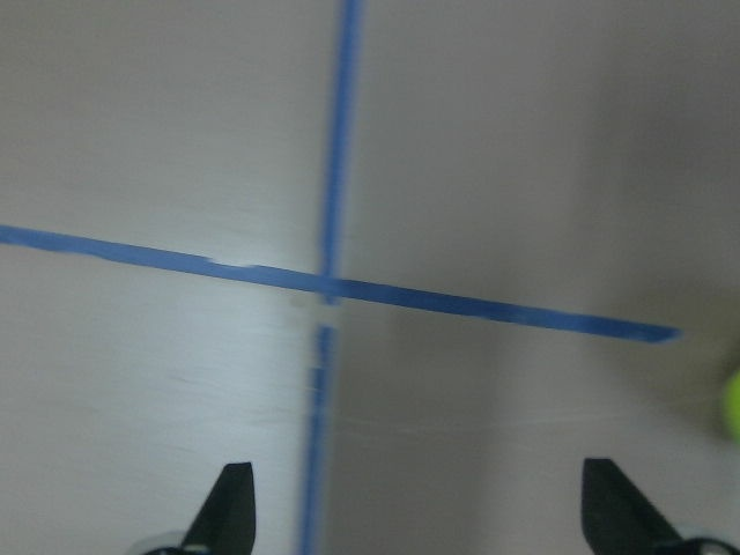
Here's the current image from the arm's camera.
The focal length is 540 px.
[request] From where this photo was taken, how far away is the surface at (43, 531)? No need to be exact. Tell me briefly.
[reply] 32 cm.
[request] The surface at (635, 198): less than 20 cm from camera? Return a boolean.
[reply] False
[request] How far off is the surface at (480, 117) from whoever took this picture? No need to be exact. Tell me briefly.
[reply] Around 27 cm.
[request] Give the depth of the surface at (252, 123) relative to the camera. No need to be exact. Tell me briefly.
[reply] It's about 28 cm away.
